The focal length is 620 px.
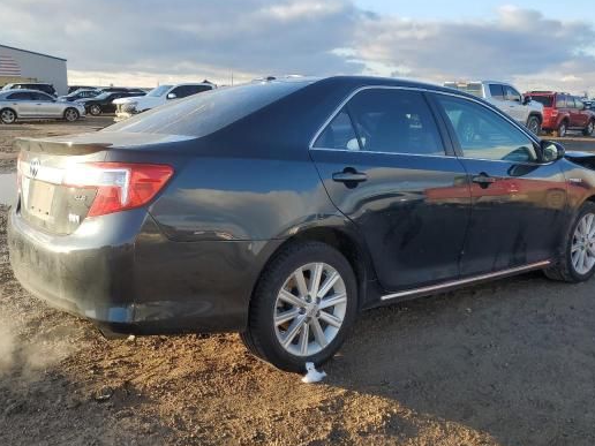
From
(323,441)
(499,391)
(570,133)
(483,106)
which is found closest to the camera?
(323,441)

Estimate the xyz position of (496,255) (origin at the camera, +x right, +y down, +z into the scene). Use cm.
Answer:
(147, 24, 457)

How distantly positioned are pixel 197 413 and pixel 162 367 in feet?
1.98

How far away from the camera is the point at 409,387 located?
3.43 m

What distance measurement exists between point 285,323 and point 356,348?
69 centimetres

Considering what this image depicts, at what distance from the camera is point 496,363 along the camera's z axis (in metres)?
3.76

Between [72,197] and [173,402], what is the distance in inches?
46.1

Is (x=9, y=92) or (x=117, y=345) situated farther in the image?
(x=9, y=92)

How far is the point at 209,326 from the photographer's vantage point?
3.14 m

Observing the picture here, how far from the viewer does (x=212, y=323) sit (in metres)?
3.13

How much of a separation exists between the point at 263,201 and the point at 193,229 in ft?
1.36

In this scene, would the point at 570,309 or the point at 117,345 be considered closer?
the point at 117,345

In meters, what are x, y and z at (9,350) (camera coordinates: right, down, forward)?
(-1.73, 0.77, 3.67)

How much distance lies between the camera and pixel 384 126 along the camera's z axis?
3.98m

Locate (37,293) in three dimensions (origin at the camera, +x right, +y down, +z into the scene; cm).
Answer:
(-140, 38, 328)

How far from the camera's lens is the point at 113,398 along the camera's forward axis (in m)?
3.19

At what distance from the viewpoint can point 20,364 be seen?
3.51m

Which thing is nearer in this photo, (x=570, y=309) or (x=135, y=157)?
(x=135, y=157)

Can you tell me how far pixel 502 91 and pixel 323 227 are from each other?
65.3ft

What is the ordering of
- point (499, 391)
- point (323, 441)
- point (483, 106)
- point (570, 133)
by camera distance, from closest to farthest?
point (323, 441)
point (499, 391)
point (483, 106)
point (570, 133)

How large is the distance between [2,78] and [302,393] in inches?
2659

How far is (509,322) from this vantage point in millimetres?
4429

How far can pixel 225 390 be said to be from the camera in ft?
11.0
